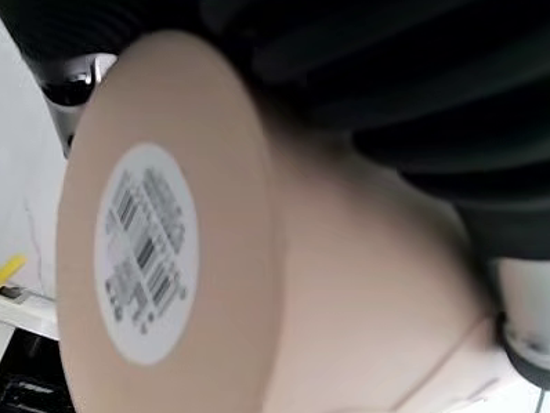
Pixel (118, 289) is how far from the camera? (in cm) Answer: 8.3 centimetres
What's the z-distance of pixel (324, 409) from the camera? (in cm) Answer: 6.7 centimetres
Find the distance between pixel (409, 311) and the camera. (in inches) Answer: 3.0 inches
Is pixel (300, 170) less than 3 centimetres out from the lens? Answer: no
